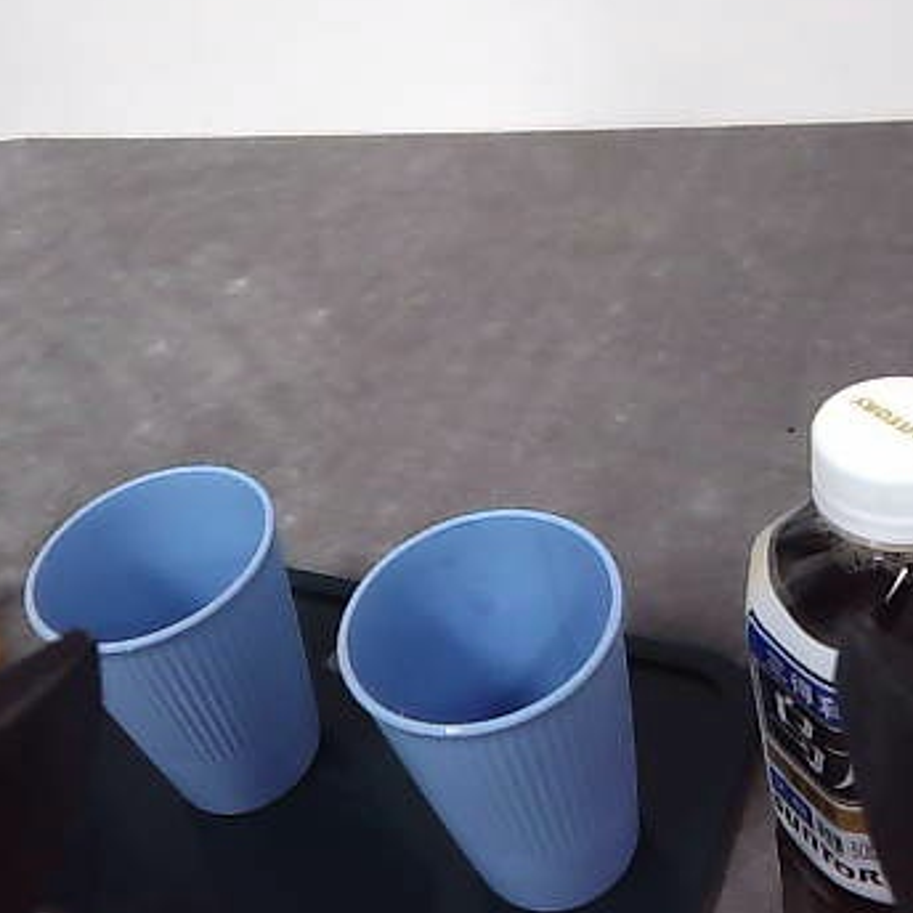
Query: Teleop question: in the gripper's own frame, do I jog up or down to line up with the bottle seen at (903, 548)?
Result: Down.
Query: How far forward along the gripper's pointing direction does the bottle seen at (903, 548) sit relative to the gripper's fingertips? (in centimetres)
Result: 8.9 centimetres.
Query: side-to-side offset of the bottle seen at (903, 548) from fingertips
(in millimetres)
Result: Right: 79 millimetres.
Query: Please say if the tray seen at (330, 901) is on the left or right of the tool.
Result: Left.
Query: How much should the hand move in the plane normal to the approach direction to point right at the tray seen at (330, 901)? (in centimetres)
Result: Left: 4.5 centimetres; down: 23.1 centimetres.
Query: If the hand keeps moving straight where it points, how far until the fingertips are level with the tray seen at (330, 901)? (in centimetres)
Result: 20.1 centimetres.
